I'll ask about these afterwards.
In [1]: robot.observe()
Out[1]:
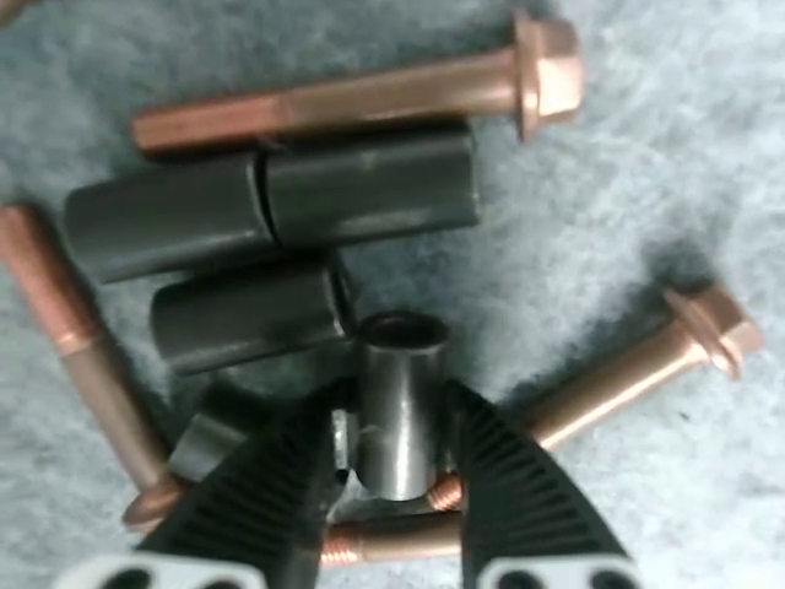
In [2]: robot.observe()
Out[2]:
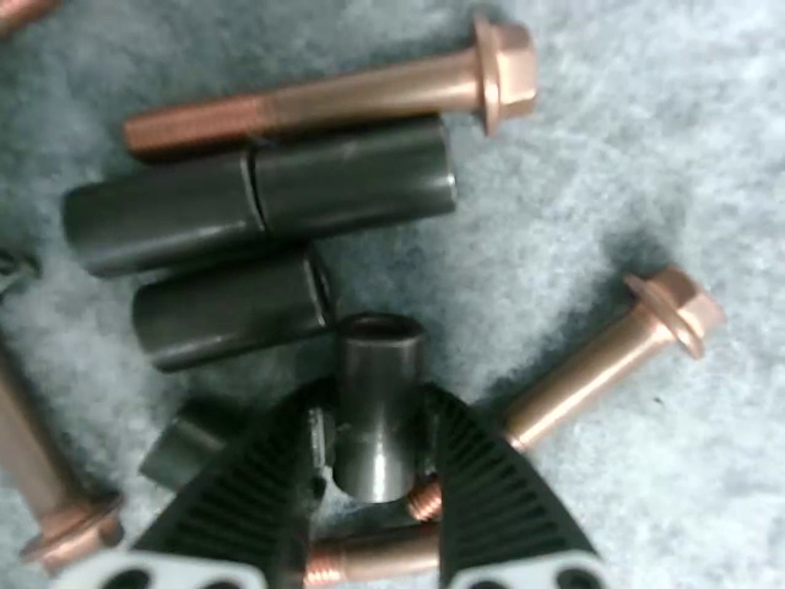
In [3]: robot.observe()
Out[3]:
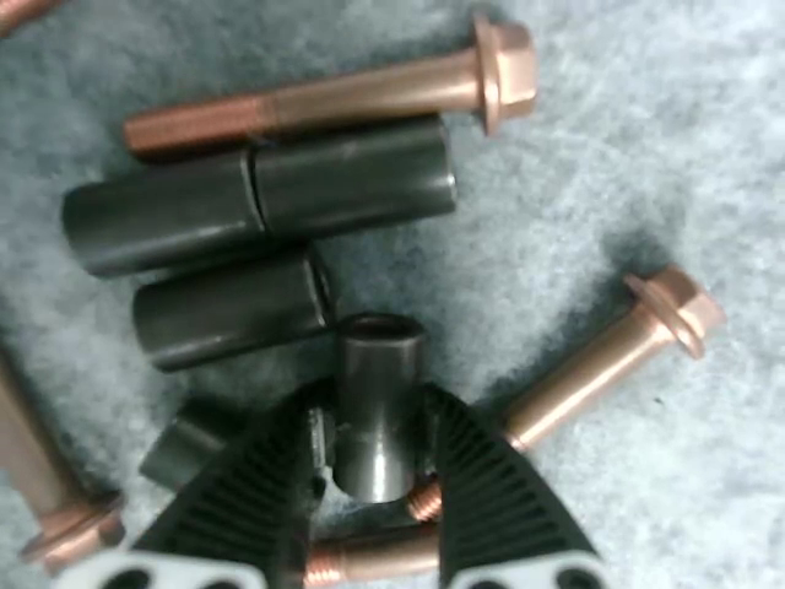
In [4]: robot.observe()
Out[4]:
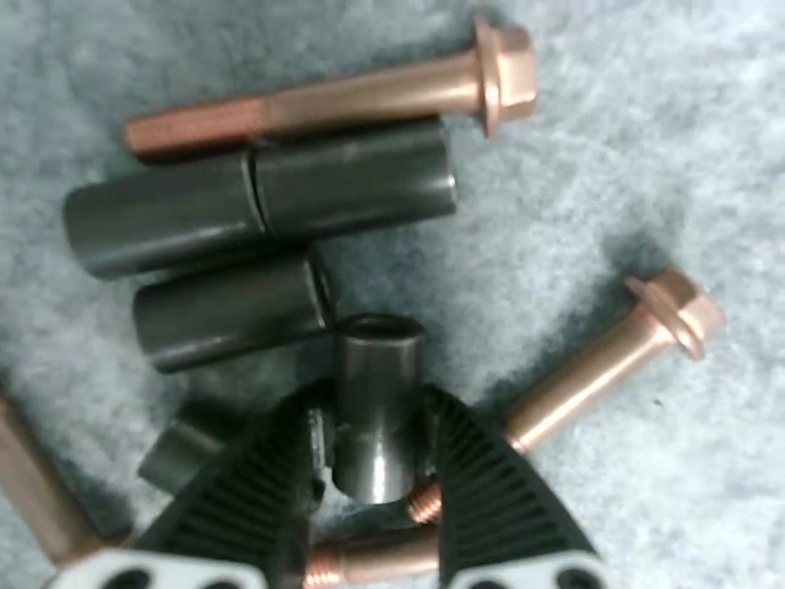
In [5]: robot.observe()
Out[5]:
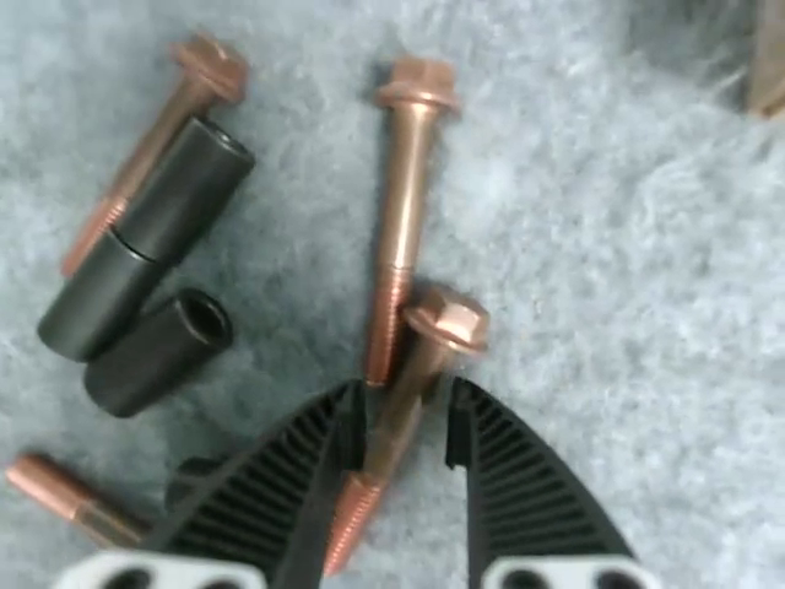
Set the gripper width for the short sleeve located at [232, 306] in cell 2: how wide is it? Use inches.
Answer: 0.6 inches
